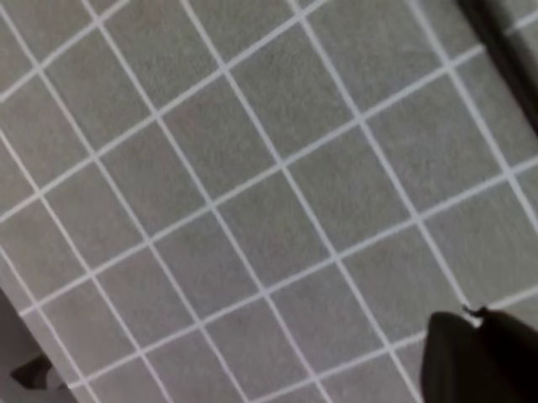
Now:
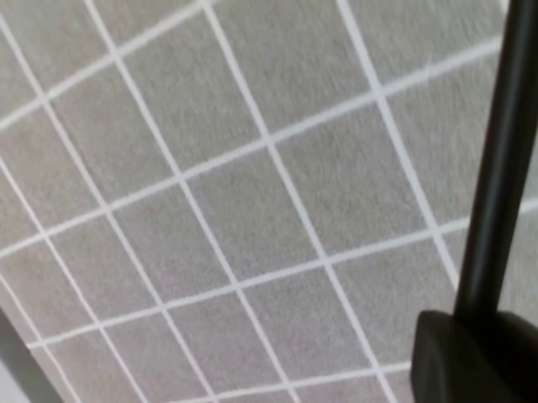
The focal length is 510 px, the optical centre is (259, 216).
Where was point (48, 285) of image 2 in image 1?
[43, 243]
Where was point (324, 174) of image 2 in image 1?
[271, 88]
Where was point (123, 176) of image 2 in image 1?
[108, 123]
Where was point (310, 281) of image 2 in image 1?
[271, 186]
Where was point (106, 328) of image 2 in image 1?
[97, 276]
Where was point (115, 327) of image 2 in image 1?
[106, 272]
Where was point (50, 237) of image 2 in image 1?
[45, 194]
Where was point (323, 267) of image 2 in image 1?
[281, 170]
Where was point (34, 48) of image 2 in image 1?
[31, 26]
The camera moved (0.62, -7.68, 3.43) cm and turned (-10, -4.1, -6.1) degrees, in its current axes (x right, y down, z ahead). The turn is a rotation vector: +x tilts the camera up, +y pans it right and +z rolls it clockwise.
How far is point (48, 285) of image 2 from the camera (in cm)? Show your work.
Same point in image 1: (43, 243)
Lens distortion: small
With the camera's turn undone = (43, 243) rotated by (10, 4.1, 6.1) degrees = (86, 133)
Disparity in y = 133 − 285 = -152 px
Pixels from centre = 133 − 216 = -83 px
Depth = (focal length × move down − pixels from centre × move ahead) / disparity = (510 × (-7.68) − (-83) × 3.43) / (-152) = (-3916.8 − (-284.69)) / (-152) = -3632.11 / (-152) = 23.9 cm
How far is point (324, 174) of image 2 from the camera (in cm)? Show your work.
Same point in image 1: (271, 88)
Lens distortion: small
With the camera's turn undone = (271, 88) rotated by (10, 4.1, 6.1) degrees = (329, -9)
Disparity in y = -9 − 174 = -183 px
Pixels from centre = -9 − 216 = -225 px
Depth = (focal length × move down − pixels from centre × move ahead) / disparity = (510 × (-7.68) − (-225) × 3.43) / (-183) = (-3916.8 − (-771.75)) / (-183) = -3145.05 / (-183) = 17.2 cm
